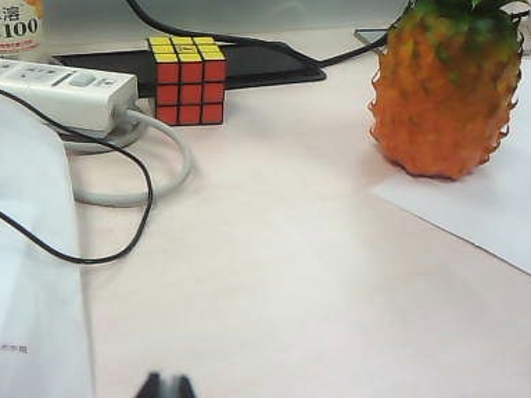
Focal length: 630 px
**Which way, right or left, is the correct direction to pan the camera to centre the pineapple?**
Right.

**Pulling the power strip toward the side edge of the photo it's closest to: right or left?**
Left.

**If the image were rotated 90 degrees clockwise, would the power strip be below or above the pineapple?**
Above.

